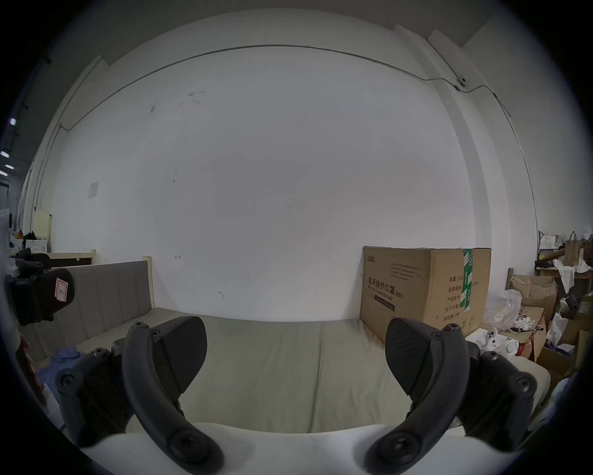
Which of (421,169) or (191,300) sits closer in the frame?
(191,300)

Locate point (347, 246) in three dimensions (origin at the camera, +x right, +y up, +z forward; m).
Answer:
(0.325, -0.053, 1.087)

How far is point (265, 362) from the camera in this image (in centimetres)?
60.2

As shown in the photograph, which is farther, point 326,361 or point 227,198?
point 227,198

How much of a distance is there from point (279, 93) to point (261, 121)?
348 mm

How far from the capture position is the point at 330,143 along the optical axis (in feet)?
3.63

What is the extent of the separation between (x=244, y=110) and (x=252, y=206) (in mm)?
797

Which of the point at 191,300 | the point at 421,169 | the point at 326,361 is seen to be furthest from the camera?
the point at 421,169

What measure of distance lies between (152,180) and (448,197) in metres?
2.46

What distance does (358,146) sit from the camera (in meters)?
1.12

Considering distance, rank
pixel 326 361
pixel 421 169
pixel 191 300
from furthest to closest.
pixel 421 169, pixel 191 300, pixel 326 361

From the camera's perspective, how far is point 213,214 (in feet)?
3.43

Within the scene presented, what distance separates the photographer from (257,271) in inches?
41.26

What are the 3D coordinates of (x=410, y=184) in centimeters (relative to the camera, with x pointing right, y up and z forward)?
(86.6, 40.8, 112.1)

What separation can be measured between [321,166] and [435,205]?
98.0 centimetres

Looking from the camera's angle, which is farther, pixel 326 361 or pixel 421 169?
pixel 421 169

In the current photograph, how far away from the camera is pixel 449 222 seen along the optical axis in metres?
1.12

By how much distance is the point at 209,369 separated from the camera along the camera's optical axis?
495mm

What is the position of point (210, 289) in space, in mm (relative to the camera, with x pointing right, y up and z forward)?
(-559, -334, 1025)

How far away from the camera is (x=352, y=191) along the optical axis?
1.10 meters

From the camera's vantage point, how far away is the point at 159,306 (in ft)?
3.22

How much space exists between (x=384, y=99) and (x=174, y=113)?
6.246ft

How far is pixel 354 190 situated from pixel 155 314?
5.211ft
